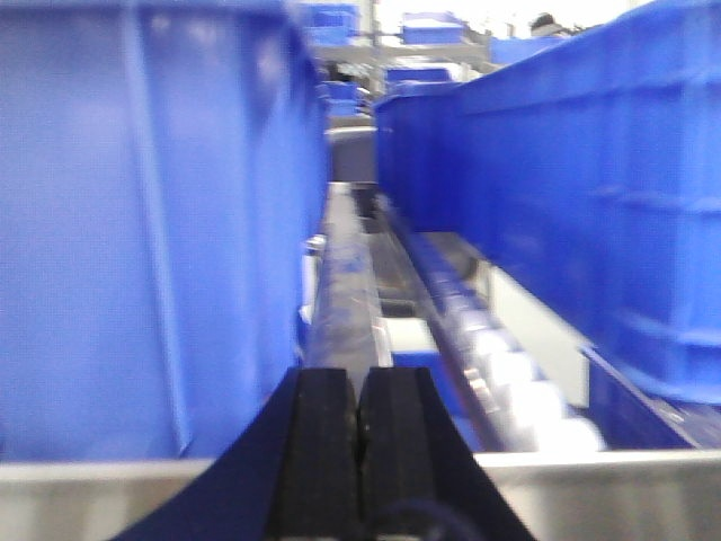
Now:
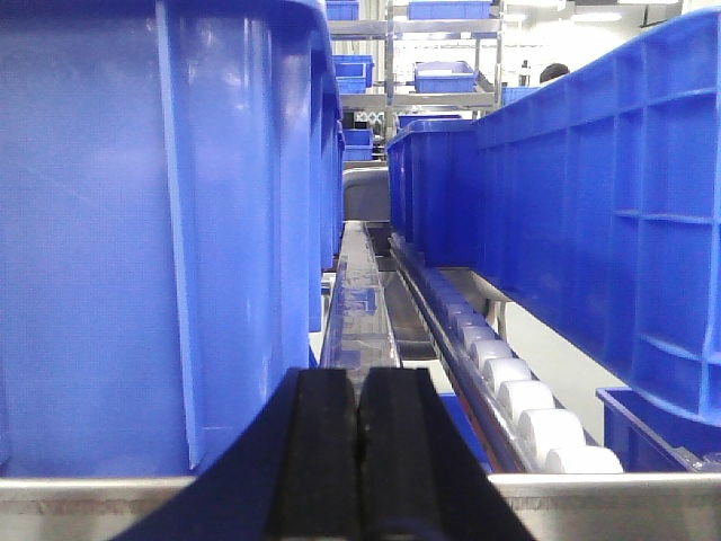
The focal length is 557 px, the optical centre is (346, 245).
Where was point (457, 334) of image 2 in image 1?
[444, 302]
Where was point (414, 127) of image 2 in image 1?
[400, 91]
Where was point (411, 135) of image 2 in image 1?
[397, 99]
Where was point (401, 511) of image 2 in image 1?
on the gripper
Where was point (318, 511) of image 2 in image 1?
on the gripper
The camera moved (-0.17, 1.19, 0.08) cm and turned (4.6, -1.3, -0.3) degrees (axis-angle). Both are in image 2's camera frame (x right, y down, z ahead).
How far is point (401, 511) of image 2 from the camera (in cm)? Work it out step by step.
Match in image 1: it moves with the camera, so can't triangulate
Depth ≈ 6.8 cm
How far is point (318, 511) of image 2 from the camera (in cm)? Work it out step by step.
Match in image 1: it moves with the camera, so can't triangulate
Depth ≈ 6.8 cm
